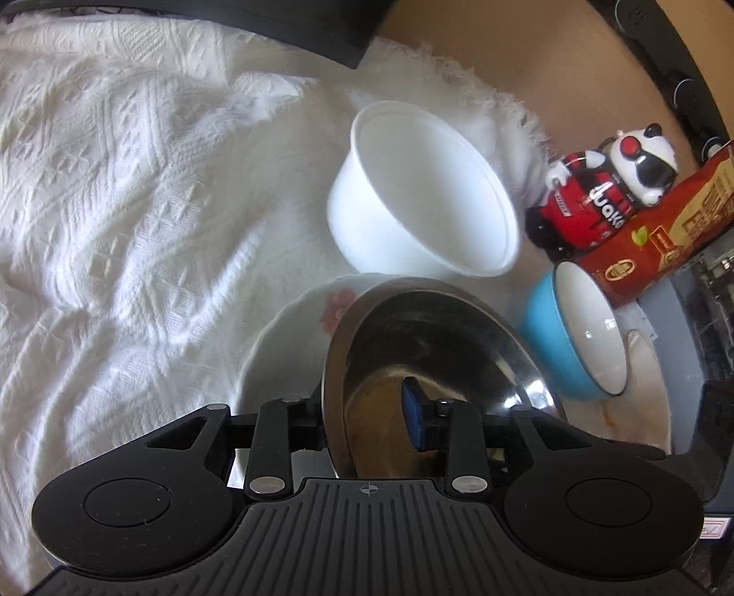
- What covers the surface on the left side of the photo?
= A wrinkled white textured cloth covers the surface.
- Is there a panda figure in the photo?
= Yes, there is a panda figure dressed in red.
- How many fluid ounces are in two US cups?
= 16 fluid ounces
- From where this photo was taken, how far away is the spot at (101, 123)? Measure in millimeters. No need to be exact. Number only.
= 149
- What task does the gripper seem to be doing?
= Handling or stacking dishes
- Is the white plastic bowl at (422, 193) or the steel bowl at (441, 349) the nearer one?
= steel bowl
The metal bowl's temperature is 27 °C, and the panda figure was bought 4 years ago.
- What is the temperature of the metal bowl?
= The metal bowl's temperature is 27 °C.
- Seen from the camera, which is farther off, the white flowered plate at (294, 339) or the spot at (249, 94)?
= spot at (249, 94)
